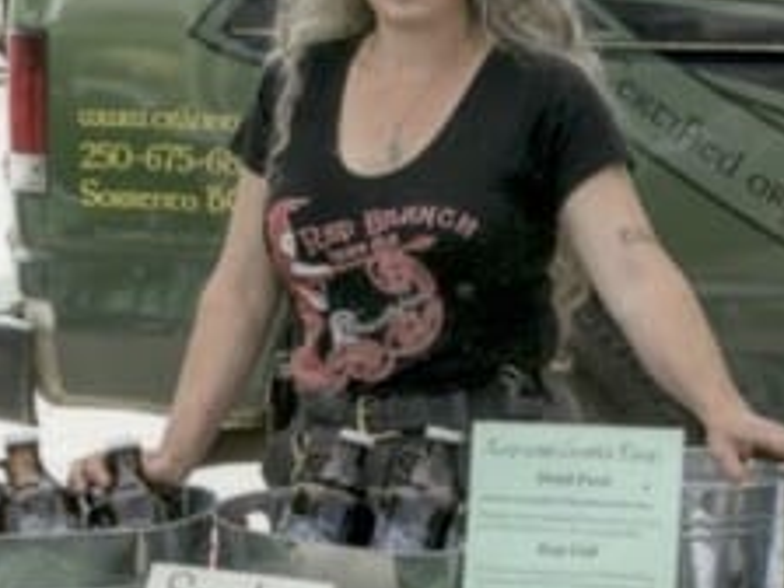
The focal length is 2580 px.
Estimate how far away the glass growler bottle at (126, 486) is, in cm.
263.5
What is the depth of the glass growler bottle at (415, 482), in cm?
242.6
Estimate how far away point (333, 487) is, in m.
2.457
